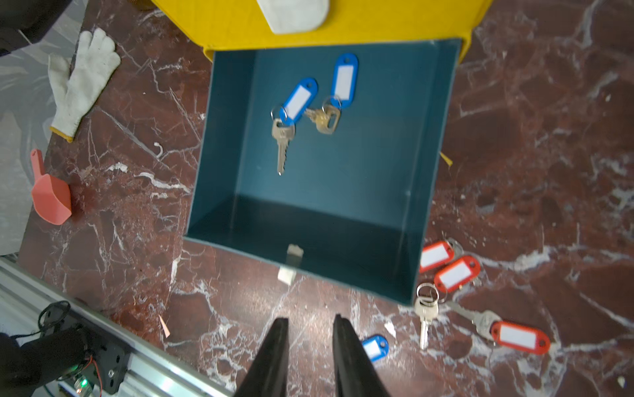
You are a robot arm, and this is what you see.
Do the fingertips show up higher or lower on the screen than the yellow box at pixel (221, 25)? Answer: In the frame, the fingertips appear lower than the yellow box at pixel (221, 25).
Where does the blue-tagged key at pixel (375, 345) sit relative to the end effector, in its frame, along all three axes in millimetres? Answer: You'd move 75 mm right, 168 mm down and 99 mm forward.
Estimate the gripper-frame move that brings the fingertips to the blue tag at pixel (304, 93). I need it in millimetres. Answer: The fingertips will meet the blue tag at pixel (304, 93) after a gripper-frame move of 7 mm left, 77 mm up and 190 mm forward.
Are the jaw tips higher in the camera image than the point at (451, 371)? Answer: Yes.
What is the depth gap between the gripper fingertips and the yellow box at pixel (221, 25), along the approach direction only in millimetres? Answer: Looks like 137 mm.
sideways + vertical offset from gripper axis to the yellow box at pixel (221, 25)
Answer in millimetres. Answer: In the tool frame, pointing the fingers straight at the yellow box at pixel (221, 25) calls for a shift of 67 mm left and 122 mm up.
